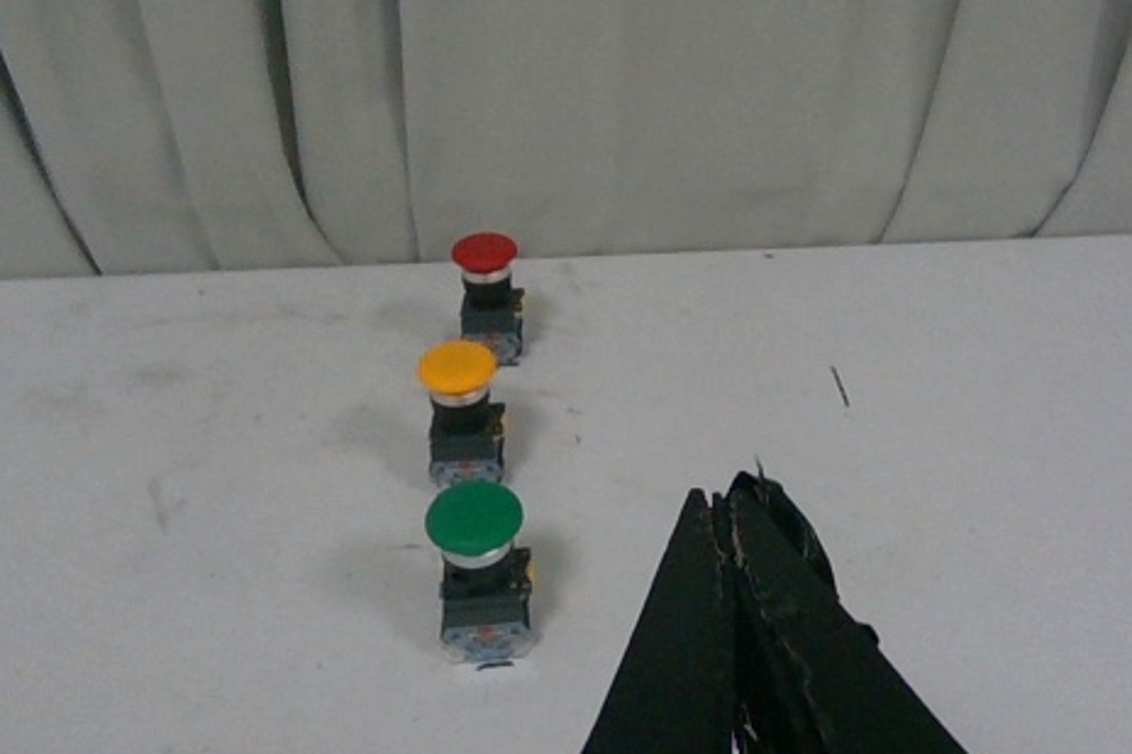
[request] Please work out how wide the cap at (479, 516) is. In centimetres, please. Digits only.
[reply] 3.7
